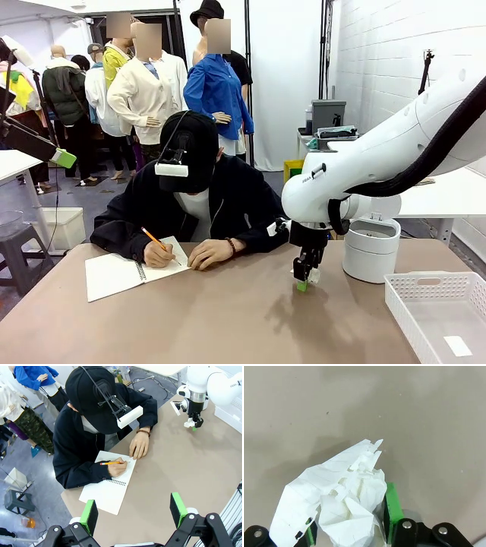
How much distance lies between the paper at 348,507 and the point at 247,520, point to point? Tell me briefly. -> Somewhere around 138 mm.
How much distance lies between the point at 370,412 and the point at 334,493, point to point? Tell me briefly. -> Somewhere around 56 mm.
How much distance lies between the point at 447,452 and the point at 278,496, point to point? Tell me briefly. -> Somewhere around 135 mm.
How much distance lies between the point at 366,510 and the point at 482,503, point to point? Tell me briefly. -> Somewhere around 111 mm.
